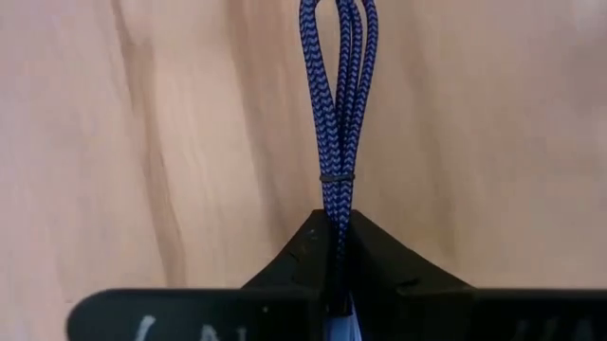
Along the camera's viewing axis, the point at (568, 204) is 12.1 cm out.
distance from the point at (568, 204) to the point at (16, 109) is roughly 23.4 cm
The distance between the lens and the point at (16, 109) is 13.2 cm.
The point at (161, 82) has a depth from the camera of 12.9 cm.
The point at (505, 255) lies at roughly 12.2 cm from the camera.
